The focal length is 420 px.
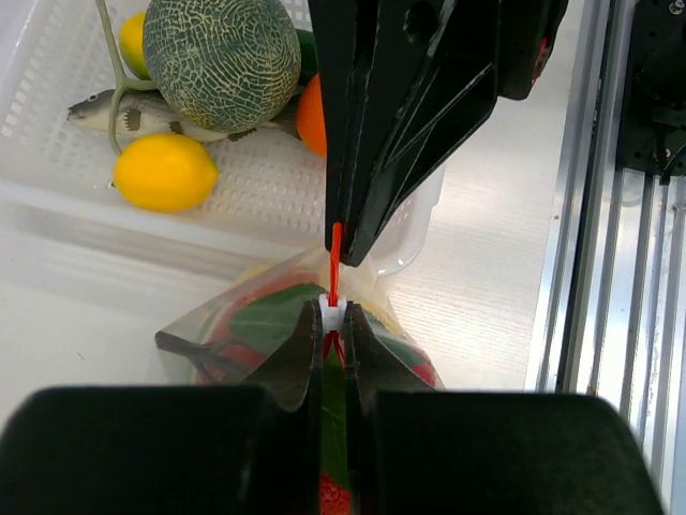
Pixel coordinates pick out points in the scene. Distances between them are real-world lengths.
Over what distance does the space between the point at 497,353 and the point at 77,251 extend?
400 millimetres

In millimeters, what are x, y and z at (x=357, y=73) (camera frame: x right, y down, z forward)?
(4, -53, 117)

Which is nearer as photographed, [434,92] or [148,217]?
[434,92]

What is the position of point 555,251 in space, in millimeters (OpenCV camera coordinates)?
(197, -9, 388)

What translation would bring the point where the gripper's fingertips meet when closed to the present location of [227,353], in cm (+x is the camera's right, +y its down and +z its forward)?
(-4.3, 1.6, 1.1)

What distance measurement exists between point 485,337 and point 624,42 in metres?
0.34

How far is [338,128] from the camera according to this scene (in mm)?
127

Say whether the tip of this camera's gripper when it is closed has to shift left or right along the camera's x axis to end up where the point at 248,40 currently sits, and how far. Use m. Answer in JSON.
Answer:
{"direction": "left", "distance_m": 0.065}

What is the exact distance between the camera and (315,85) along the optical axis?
1.125 ft

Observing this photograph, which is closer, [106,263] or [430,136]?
[430,136]

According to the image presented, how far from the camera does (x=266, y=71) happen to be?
30.2cm

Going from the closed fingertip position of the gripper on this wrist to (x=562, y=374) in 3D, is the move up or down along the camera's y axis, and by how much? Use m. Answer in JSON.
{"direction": "down", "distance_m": 0.081}

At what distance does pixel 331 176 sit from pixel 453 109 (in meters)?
0.05

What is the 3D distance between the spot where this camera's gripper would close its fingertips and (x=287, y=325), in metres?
0.02

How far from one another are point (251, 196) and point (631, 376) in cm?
37.9

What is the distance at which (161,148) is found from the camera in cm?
34.1

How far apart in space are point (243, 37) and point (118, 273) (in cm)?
24.0

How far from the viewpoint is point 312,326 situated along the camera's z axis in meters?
0.12

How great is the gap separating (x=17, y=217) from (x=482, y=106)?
0.44 m

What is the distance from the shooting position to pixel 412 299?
14.94 inches

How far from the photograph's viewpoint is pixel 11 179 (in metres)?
0.30

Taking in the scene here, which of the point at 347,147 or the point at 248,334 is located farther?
the point at 248,334

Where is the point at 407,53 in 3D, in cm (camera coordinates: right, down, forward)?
(1.6, -5.2, 10.5)

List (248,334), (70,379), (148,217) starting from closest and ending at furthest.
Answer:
(248,334) < (148,217) < (70,379)

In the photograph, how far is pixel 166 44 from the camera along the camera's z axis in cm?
28.5

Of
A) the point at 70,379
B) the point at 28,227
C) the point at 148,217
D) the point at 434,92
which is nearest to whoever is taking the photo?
the point at 434,92

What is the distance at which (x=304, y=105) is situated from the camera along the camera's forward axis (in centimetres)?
35.2
